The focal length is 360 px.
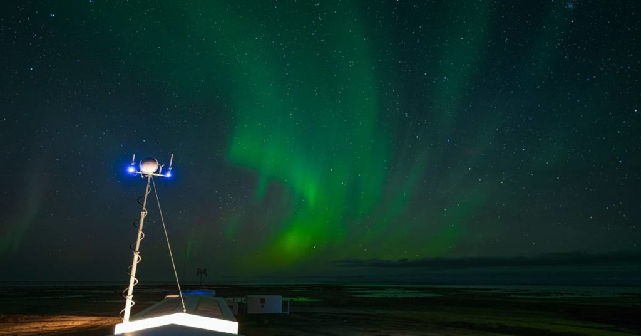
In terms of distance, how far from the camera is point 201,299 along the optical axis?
1628 cm

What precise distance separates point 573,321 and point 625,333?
7.36m

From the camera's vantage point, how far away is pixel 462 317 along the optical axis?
1578 inches

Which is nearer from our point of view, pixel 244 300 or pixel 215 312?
pixel 215 312

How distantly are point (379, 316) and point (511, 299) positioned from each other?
178 ft

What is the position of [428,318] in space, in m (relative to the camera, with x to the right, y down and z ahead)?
(11.49, 16.02, 38.03)

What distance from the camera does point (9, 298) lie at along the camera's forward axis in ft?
252

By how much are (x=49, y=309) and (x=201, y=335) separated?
5522cm

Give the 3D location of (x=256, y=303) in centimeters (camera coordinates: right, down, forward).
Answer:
(-524, 1103, 2922)

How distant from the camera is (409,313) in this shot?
144ft

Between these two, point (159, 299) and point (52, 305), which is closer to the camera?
point (52, 305)

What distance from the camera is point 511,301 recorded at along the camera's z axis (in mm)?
69938

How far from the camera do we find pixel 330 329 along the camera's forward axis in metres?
28.9

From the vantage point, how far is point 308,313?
4200 cm

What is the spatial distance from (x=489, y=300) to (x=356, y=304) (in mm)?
33860

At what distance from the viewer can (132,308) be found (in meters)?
46.2

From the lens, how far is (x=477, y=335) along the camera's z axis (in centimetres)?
2788

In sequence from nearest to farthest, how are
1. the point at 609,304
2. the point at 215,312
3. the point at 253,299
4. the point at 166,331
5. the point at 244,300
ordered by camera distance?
the point at 166,331, the point at 215,312, the point at 253,299, the point at 244,300, the point at 609,304

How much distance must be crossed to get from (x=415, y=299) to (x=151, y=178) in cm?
7328

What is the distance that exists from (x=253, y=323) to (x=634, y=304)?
7241 centimetres

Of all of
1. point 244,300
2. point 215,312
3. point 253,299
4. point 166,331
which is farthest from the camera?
point 244,300

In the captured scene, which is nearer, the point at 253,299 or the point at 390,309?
the point at 253,299

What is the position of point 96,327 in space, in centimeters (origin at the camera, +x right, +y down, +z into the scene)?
(-1737, 1233, 2767)
